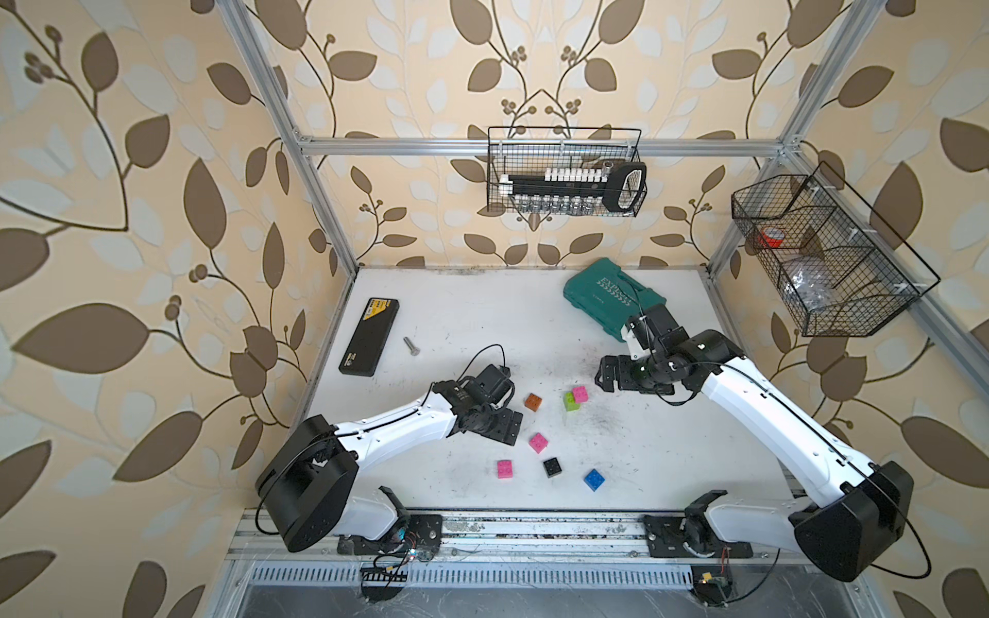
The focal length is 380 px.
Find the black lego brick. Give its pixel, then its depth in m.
(551, 466), 0.825 m
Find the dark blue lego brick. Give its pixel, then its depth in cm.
(593, 480), 81.3 cm
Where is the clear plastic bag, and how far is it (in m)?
(811, 286), 0.710 m
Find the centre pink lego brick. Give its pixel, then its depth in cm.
(538, 442), 86.9 cm
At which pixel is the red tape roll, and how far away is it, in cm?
(771, 236), 81.6 cm
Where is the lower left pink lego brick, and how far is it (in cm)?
(505, 467), 82.3 cm
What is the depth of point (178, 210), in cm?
63.7
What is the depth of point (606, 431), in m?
0.897
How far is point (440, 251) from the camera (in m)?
1.210
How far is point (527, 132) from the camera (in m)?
0.918
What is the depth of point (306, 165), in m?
0.961
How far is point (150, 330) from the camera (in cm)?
58.0
